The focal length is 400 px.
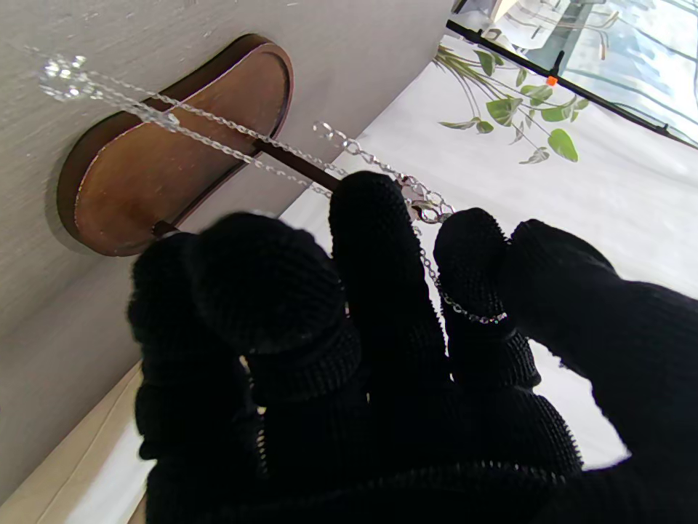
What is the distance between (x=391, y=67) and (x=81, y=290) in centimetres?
60.8

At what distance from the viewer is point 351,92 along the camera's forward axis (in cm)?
62.7

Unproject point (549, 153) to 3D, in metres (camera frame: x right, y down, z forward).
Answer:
(0.446, -0.243, 0.831)

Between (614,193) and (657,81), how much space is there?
3.364 feet

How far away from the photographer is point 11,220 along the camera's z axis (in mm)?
275

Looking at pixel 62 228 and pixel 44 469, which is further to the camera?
pixel 44 469

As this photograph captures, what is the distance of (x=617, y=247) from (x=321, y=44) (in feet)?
2.094

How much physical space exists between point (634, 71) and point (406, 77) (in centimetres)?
115.2

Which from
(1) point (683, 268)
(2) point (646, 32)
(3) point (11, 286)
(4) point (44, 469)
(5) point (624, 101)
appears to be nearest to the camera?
(3) point (11, 286)

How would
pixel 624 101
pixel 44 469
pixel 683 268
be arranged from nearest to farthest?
pixel 44 469 < pixel 683 268 < pixel 624 101

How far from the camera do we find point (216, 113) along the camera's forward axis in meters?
0.359

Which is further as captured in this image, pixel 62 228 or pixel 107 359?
pixel 107 359

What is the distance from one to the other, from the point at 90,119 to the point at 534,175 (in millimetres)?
759

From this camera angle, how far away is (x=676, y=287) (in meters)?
0.659

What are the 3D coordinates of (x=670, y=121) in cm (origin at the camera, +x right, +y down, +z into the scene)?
(110.0, -48.4, 121.3)

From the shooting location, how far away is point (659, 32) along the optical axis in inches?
65.23

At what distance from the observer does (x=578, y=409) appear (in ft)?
1.755

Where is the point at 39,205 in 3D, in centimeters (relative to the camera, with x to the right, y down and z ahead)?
(-19.8, -3.7, 28.4)

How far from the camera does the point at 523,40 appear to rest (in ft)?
4.471

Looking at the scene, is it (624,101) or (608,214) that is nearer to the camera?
(608,214)

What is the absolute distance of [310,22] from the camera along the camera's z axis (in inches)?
16.71

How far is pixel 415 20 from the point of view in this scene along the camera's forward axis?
70.4 cm

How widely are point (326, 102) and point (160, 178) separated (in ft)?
0.985
